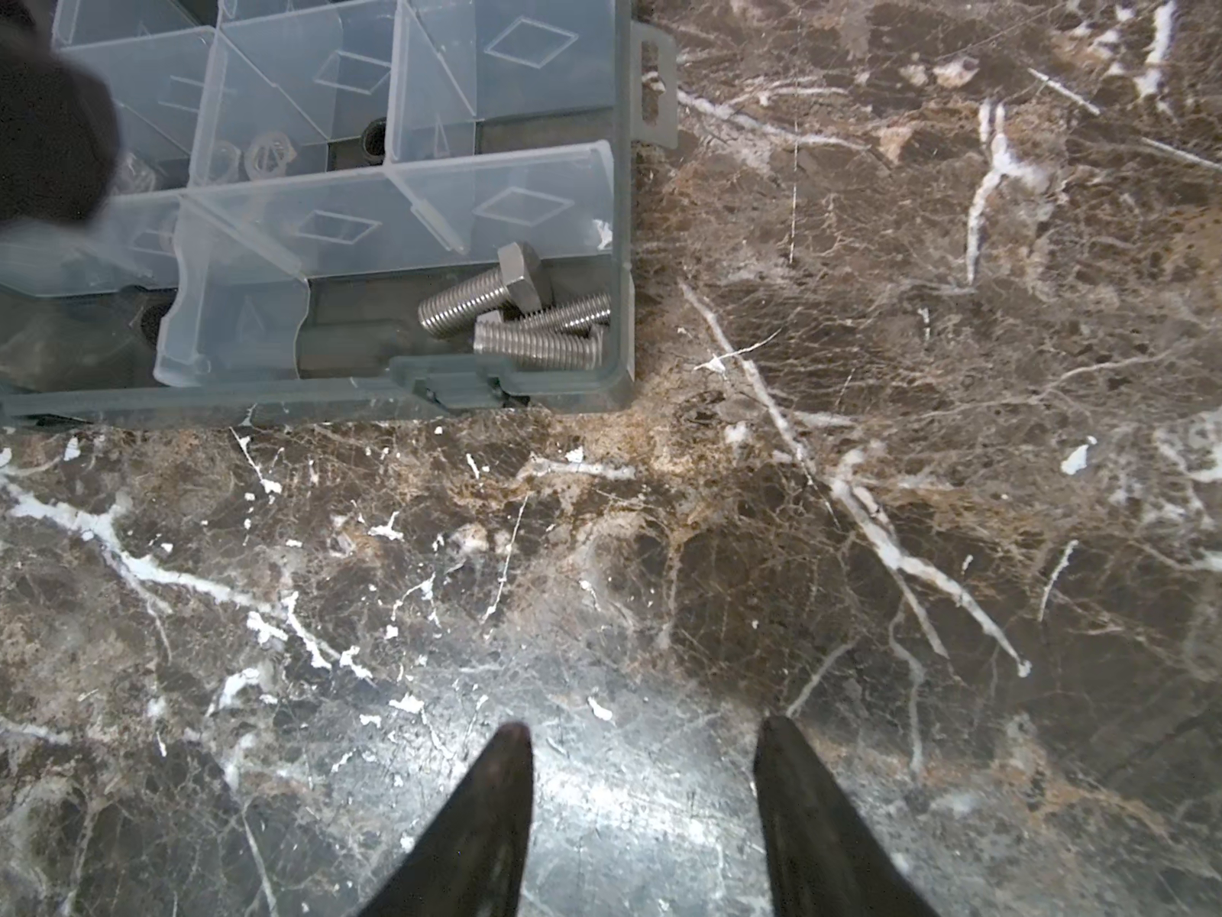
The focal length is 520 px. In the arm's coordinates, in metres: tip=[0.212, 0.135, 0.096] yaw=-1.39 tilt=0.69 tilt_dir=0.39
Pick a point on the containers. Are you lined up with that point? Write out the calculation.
Containers: pixel (429, 199)
Where the gripper would land, going straight down: (683, 660)
Error right in the image ≈ -0.079 m
Error up in the image ≈ 0.146 m
Image right, in the arm's axes = (cos(yaw), sin(yaw)) = (cos(-1.39), sin(-1.39)) = (0.180, -0.984)
Image up, in the arm's axes = (-sin(yaw), cos(yaw)) = (0.984, 0.180)
Move = error right × image right + error up × image up = -0.079 × (0.180, -0.984) + 0.146 × (0.984, 0.180) = (0.129, 0.104) m
Target = tip + move = (0.212, 0.135) + (0.129, 0.104) = (0.341, 0.239) m
Distance to move = √(0.129² + 0.104²) = 0.166 m
Lined up (within 0.02 m)? 0.166 ≥ 0.02, so no
